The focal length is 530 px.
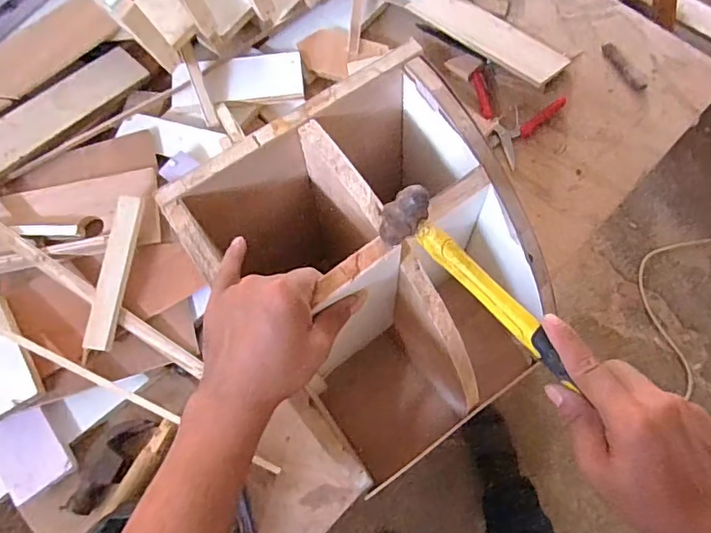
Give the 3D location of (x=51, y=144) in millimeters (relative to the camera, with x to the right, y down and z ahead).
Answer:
(-441, -177, 799)

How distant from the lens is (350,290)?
423 millimetres

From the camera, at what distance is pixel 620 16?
928 mm

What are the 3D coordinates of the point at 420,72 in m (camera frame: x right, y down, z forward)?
(0.062, -0.184, 0.501)

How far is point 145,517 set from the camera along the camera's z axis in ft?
1.103

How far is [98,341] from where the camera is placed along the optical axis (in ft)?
2.206

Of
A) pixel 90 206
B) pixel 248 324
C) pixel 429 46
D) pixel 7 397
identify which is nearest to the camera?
pixel 248 324

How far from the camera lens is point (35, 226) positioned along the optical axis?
737mm

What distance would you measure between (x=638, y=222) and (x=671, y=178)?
243mm

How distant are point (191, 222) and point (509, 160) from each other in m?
0.540

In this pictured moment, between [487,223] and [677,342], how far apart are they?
3.912 ft

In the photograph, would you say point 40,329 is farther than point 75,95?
No

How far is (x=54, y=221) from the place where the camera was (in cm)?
74.6

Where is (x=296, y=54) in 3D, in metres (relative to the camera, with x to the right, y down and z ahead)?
(-0.093, -0.340, 0.857)

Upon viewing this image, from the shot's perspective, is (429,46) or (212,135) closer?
(212,135)

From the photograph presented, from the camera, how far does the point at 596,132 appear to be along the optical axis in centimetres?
82.9

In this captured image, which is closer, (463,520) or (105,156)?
(105,156)

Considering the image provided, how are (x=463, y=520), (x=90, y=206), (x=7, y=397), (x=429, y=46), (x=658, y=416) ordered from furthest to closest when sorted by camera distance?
(x=463, y=520) > (x=429, y=46) > (x=90, y=206) > (x=7, y=397) > (x=658, y=416)

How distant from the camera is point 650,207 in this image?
1.541 metres

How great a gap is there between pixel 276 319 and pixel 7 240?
20.51 inches

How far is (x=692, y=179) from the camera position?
5.576 feet

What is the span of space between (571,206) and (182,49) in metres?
0.616

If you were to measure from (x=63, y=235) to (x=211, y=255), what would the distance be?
0.388m
